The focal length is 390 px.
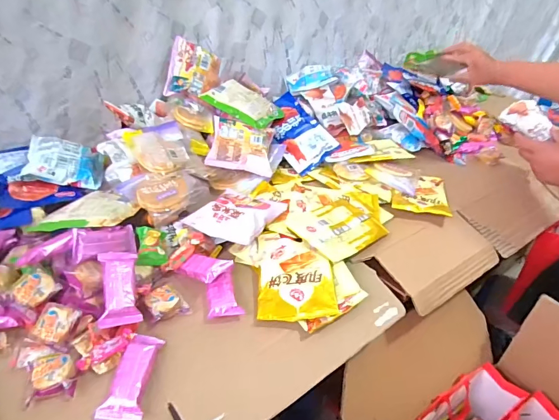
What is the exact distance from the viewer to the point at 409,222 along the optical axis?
664 millimetres

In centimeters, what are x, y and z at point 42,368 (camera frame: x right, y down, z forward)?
(-25.1, 16.8, 40.8)

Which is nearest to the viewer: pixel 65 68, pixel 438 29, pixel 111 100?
pixel 65 68

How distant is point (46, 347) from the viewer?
1.378 ft

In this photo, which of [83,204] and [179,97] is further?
[179,97]

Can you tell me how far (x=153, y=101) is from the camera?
80.0 cm

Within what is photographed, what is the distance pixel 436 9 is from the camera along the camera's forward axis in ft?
3.973

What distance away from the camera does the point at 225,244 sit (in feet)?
1.942

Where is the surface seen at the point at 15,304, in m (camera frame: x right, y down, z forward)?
(-0.310, 0.111, 0.450)

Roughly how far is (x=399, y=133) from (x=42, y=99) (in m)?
0.730

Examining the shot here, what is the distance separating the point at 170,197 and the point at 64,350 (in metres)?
0.257

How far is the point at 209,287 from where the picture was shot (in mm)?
523

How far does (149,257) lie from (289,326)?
0.208m

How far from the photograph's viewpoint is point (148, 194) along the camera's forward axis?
0.587 metres

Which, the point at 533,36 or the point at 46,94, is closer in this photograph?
the point at 46,94

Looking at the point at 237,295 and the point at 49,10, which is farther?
the point at 49,10

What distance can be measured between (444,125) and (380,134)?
154 mm

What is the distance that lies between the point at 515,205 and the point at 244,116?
1.883ft

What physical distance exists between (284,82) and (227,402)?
784mm

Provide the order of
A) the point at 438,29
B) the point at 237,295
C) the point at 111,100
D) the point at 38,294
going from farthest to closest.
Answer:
1. the point at 438,29
2. the point at 111,100
3. the point at 237,295
4. the point at 38,294

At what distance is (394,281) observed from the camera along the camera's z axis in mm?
585

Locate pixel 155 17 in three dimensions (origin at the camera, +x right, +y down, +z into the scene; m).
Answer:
(-0.234, -0.361, 0.724)

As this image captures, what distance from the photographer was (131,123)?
2.338 feet
